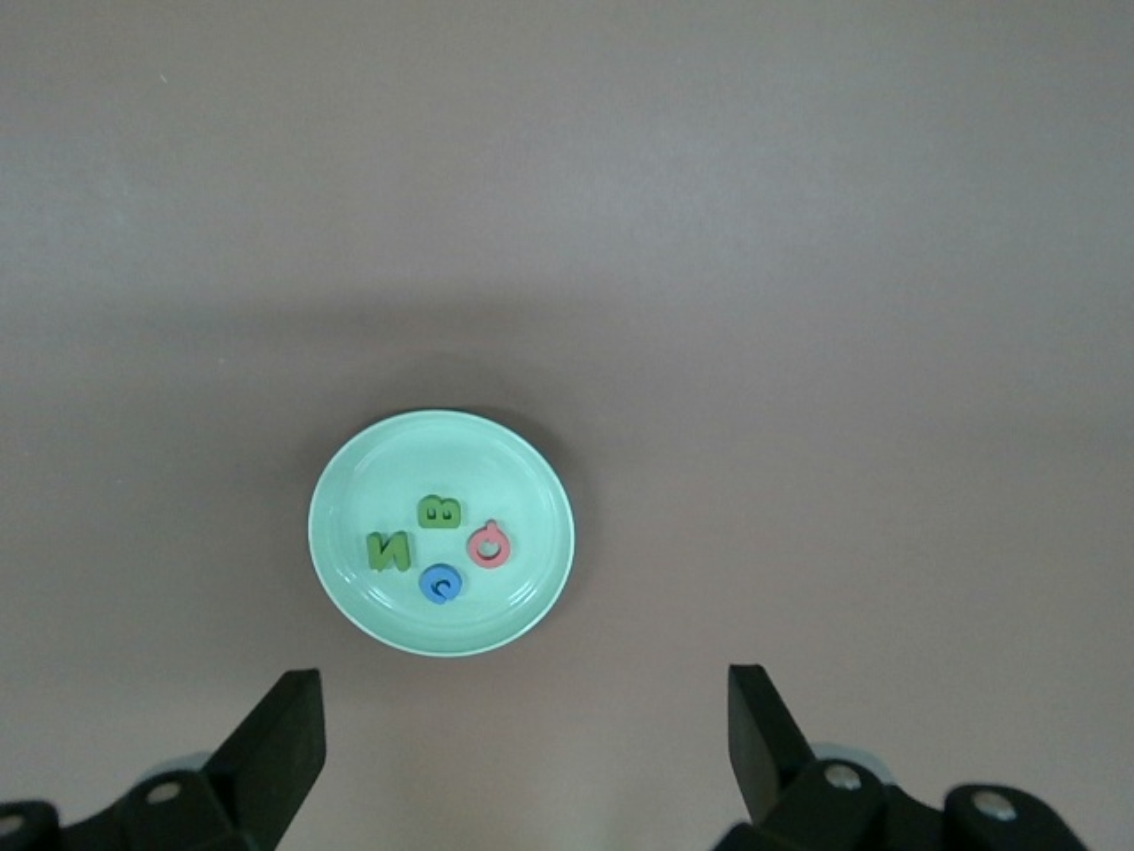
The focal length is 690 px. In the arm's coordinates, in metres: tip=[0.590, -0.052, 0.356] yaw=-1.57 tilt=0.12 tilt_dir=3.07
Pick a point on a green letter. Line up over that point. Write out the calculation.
Green letter: pixel (383, 550)
Going straight down, the gripper lands at: (555, 395)
Error right in the image ≈ -0.135 m
Error up in the image ≈ -0.119 m
Image right, in the arm's axes = (cos(yaw), sin(yaw)) = (cos(-1.57), sin(-1.57)) = (0.001, -1.000)
Image up, in the arm's axes = (-sin(yaw), cos(yaw)) = (1.000, 0.001)
Move = error right × image right + error up × image up = -0.135 × (0.001, -1.000) + (-0.119) × (1.000, 0.001) = (-0.119, 0.135) m
Goal = tip + move = (0.590, -0.052) + (-0.119, 0.135) = (0.471, 0.083) m
Length of the move = √((-0.119)² + 0.135²) = 0.180 m
Lined up already (within 0.02 m)? 0.180 ≥ 0.02, so no
